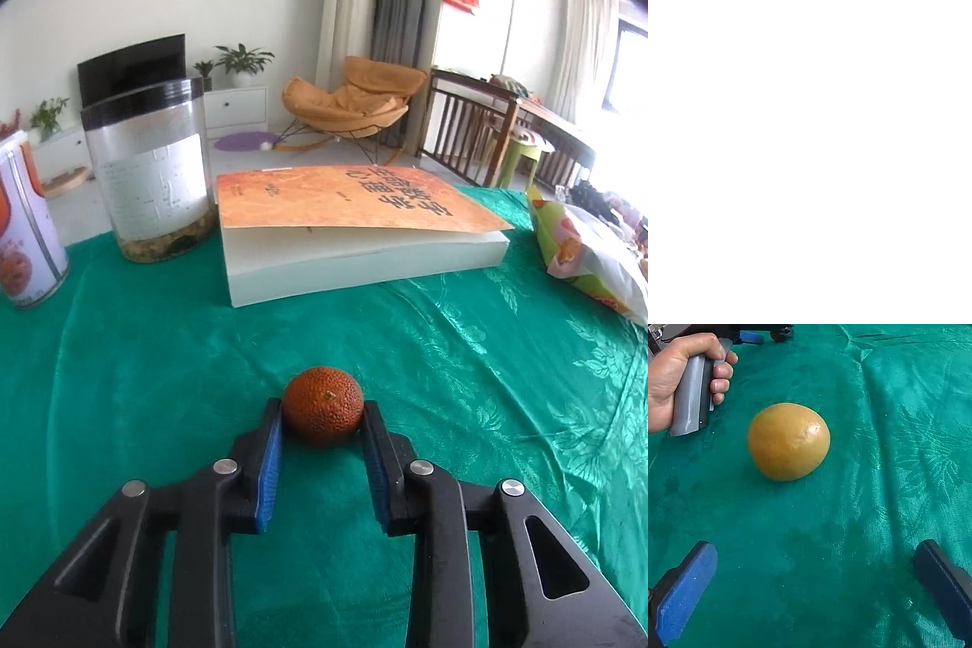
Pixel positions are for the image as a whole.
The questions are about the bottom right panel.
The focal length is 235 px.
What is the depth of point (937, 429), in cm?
14.9
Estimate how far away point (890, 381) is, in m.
0.19
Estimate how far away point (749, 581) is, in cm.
12.2
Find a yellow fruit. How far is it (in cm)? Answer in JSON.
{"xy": [788, 441], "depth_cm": 13.0}
